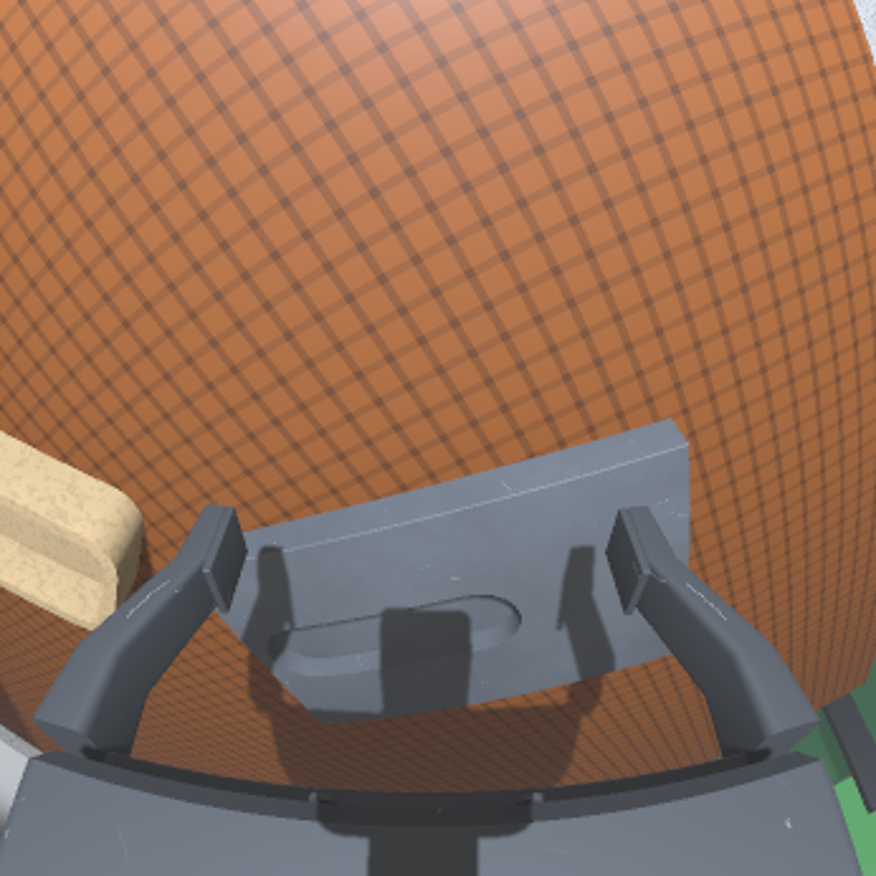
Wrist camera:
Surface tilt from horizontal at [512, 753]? about 0°
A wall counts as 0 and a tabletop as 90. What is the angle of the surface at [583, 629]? about 90°
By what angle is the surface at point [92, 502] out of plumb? about 0°
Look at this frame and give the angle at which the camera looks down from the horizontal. about 57°
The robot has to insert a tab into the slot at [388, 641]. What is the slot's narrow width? about 44 mm
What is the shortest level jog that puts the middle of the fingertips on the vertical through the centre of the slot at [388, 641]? about 114 mm
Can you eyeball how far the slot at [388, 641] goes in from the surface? about 12 mm
